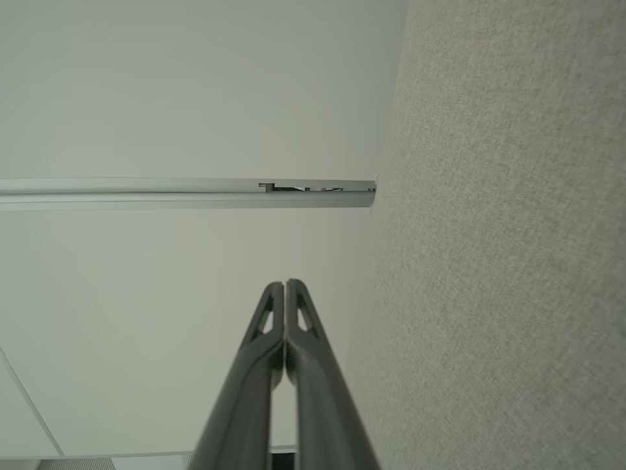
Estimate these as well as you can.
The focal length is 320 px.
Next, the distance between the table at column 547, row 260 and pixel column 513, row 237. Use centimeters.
Approx. 2.5 cm

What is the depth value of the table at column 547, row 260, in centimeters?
Approx. 15.8 cm

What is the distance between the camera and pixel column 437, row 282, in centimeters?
Approx. 25.2 cm

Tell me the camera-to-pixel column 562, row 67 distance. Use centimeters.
Approx. 15.9 cm

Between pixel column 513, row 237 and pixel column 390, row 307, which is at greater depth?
Pixel column 390, row 307

